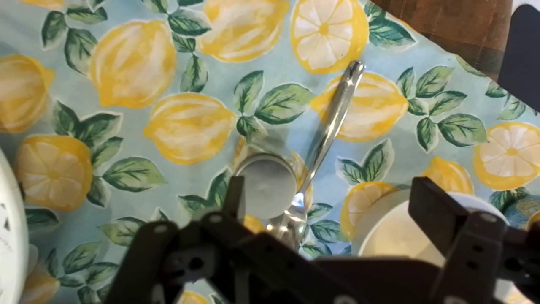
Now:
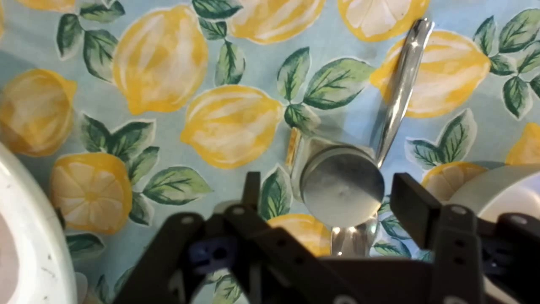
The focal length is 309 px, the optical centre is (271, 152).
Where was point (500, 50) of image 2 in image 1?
[416, 95]
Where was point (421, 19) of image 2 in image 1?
[356, 62]
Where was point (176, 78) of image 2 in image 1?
[145, 80]
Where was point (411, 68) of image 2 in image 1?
[345, 100]
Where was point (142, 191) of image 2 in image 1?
[102, 176]
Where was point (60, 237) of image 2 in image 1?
[20, 209]
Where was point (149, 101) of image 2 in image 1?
[119, 96]
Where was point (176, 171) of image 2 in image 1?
[136, 161]
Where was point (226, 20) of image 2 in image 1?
[196, 38]
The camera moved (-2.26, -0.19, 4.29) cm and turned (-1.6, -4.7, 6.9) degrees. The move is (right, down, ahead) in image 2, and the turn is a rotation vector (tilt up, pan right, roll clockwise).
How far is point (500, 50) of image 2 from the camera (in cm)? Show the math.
In image 1: (416, 95)
Lens distortion: small
With the camera's turn undone = (416, 95) rotated by (1.6, 4.7, -6.9) degrees = (440, 64)
Parallax in x = 440 - 500 = -60 px
Pixels from centre = 440 - 271 = 169 px
Depth = (focal length * move right - pixels from centre * move ahead) / parallax = (309 * (-2.26) - 169 * 4.29) / (-60) = (-698.34 - 725.01) / (-60) = -1423.35 / (-60) = 23.7 cm
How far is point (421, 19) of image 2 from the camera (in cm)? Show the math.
In image 1: (356, 62)
Lens distortion: small
With the camera's turn undone = (356, 62) rotated by (1.6, 4.7, -6.9) degrees = (372, 39)
Parallax in x = 372 - 421 = -49 px
Pixels from centre = 372 - 271 = 101 px
Depth = (focal length * move right - pixels from centre * move ahead) / parallax = (309 * (-2.26) - 101 * 4.29) / (-49) = (-698.34 - 433.29) / (-49) = -1131.63 / (-49) = 23.1 cm
